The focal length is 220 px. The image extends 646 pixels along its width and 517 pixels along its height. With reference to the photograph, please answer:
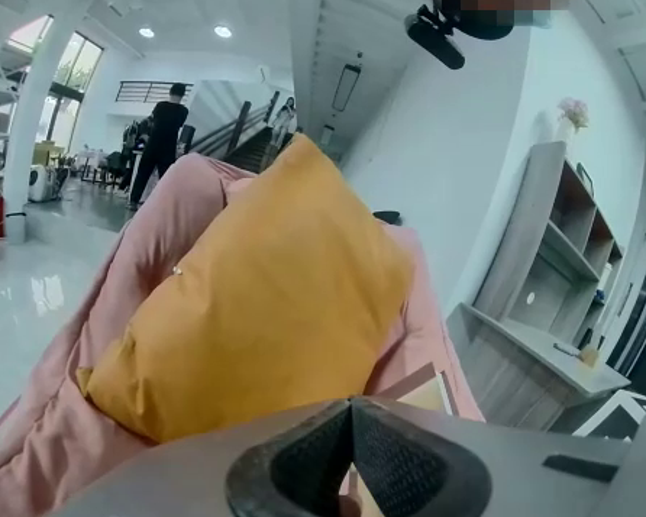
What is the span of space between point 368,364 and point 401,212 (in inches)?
39.72

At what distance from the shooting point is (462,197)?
68.3 cm

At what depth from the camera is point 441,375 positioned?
0.21m

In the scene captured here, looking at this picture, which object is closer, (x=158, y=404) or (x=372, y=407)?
(x=372, y=407)

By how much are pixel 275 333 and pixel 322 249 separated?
0.12 metres

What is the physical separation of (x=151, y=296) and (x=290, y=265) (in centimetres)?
15.7

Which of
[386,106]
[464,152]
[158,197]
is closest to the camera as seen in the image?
[158,197]

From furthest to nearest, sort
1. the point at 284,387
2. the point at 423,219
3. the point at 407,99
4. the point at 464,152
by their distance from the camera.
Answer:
the point at 407,99 > the point at 423,219 > the point at 464,152 > the point at 284,387

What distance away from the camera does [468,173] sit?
0.68 m

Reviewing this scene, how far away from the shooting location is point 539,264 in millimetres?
597

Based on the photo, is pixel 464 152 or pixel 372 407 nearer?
pixel 372 407

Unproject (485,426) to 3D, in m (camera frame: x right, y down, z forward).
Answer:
(0.055, 0.056, 0.049)

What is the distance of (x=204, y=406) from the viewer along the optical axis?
17.4cm

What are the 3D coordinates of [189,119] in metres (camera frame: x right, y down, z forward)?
(-2.055, -2.168, 2.930)

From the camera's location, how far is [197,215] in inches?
14.90

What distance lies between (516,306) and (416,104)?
1.58m

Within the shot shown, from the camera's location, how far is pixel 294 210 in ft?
0.93

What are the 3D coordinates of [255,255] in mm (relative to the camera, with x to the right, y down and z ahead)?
(-74, -4, 239)

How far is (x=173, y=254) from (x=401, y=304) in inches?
16.36

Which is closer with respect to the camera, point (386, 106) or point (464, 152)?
point (464, 152)

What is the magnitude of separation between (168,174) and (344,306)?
0.41m

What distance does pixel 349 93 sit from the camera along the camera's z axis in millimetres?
2735

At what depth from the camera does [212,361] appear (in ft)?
0.62
